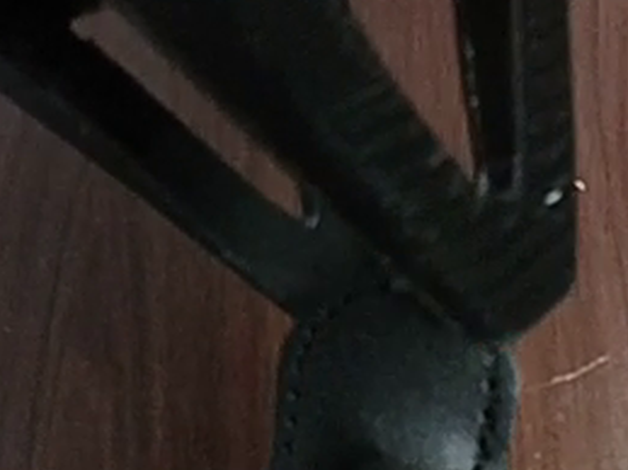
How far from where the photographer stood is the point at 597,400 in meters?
0.204

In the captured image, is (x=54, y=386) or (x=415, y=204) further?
(x=54, y=386)

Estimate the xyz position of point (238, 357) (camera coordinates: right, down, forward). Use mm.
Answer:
(-22, 36, 237)

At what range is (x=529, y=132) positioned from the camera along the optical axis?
81 millimetres

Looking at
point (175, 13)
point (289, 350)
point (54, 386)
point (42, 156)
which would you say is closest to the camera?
point (175, 13)

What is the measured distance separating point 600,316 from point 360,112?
0.168m

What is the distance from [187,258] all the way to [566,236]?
0.185 metres

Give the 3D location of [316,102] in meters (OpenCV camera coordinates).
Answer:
(0.000, -0.011, 0.067)

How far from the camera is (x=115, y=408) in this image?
9.45 inches

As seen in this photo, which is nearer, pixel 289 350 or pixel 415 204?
pixel 415 204

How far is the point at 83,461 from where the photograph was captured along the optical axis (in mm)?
235

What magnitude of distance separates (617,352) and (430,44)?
0.405 ft

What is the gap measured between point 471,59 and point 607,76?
186mm

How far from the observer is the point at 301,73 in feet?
0.213

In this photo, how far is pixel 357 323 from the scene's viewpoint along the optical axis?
10.1 cm

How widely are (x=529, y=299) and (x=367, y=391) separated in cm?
2.6

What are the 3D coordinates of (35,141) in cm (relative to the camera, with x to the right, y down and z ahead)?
(-10.7, -3.6, 29.9)

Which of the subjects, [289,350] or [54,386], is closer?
[289,350]

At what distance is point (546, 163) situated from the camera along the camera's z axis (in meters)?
0.082

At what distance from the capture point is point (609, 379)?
0.676 ft

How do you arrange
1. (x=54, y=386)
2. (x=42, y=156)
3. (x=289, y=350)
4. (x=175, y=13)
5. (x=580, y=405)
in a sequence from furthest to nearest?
(x=42, y=156)
(x=54, y=386)
(x=580, y=405)
(x=289, y=350)
(x=175, y=13)

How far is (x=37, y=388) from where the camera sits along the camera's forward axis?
0.250 m
